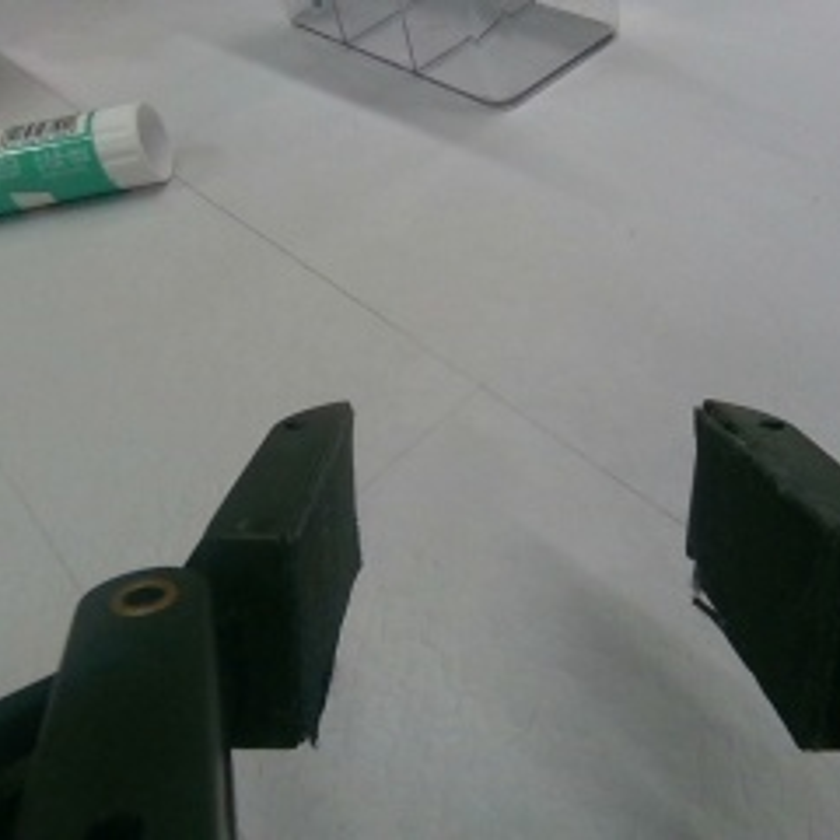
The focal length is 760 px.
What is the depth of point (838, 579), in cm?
6.8
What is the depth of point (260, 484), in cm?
8.1
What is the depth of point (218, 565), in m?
0.072
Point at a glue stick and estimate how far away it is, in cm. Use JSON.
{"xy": [15, 162], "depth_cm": 23.7}
